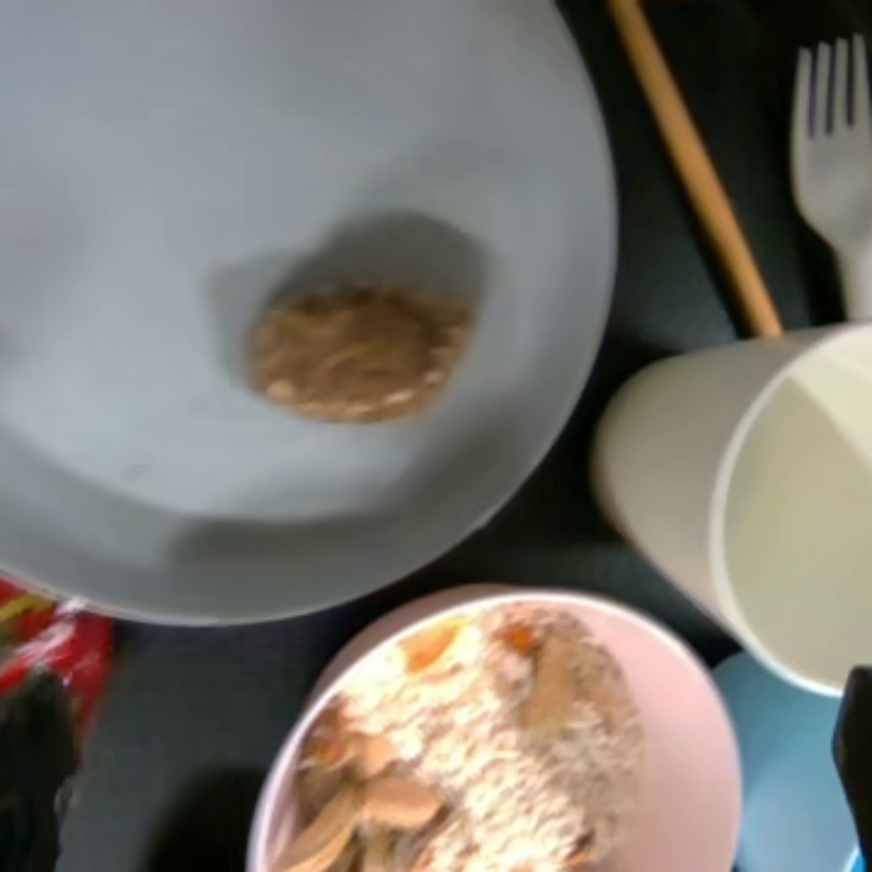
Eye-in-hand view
From the jaws, the white fork located at x=839, y=192 is off to the right as seen in the photo.
With respect to the cup located at x=824, y=456, the fingertips show up on the left side of the frame.
Sliding the white fork located at x=839, y=192 over to the cup located at x=824, y=456 would move it in the image in this vertical direction: down.
